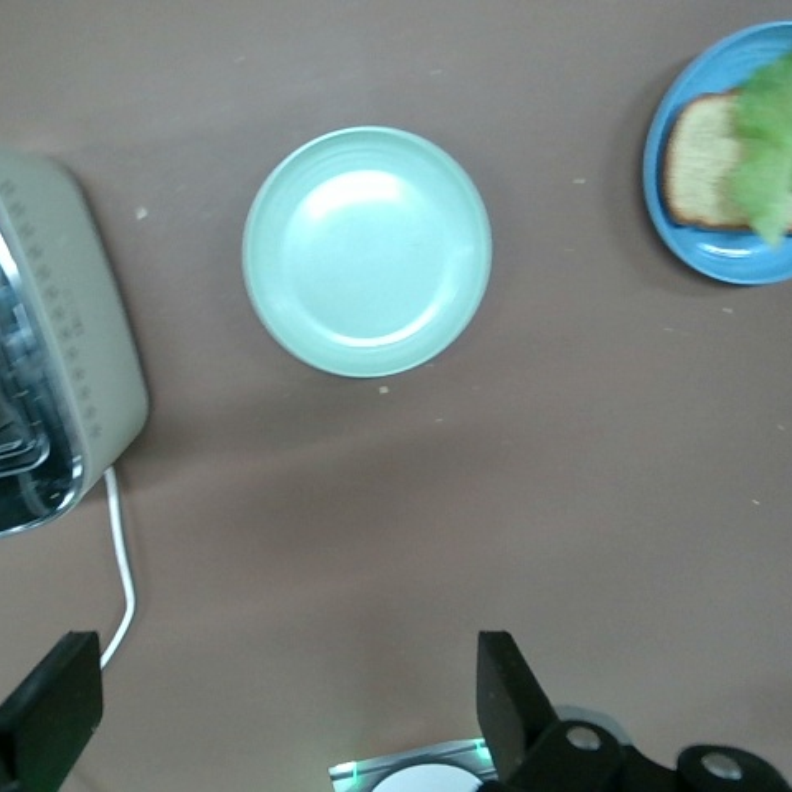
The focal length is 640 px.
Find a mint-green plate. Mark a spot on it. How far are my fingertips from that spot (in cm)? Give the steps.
Where the fingertips would meet: pixel (291, 644), depth ≈ 16.4 cm
Mint-green plate: pixel (368, 235), depth ≈ 53.2 cm
Ahead = object depth - fingertip depth = 53.2 - 16.4 = 36.8 cm
Right of the fingertips ≈ 4.1 cm
Down from the fingertips ≈ -20.2 cm
Total distance = sqrt(ahead^2 + right^2 + down^2) = sqrt(36.8^2 + 4.1^2 + (-20.2)^2) = 42.2 cm
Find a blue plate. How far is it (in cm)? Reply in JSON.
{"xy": [735, 256], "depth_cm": 54.0}
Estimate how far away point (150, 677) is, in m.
0.64
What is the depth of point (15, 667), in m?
0.63
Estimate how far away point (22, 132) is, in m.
0.51
